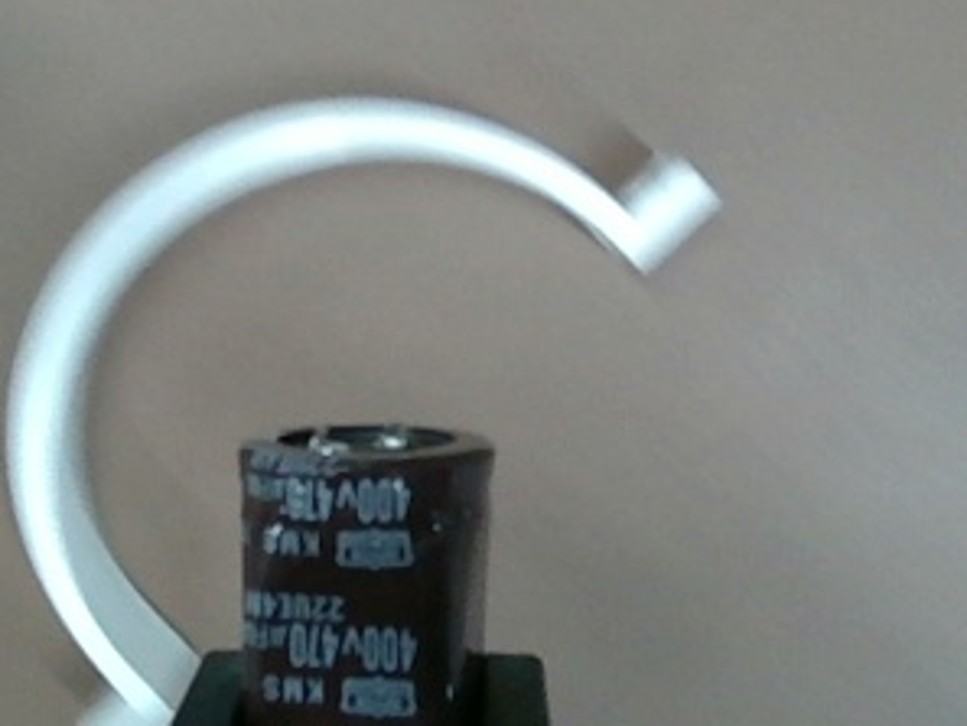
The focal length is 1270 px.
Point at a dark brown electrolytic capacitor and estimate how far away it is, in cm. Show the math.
Pixel: (363, 701)
Edge pixels: (245, 719), (476, 719)
Apparent span = 476 - 245 = 231 px
Physical span ≈ 2.6 cm
Distance from the camera = focal length * physical span / apparent span = 1270 * 2.6 / 231 = 14.3 cm
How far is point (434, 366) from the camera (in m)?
0.316
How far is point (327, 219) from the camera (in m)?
0.307
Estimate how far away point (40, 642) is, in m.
0.323
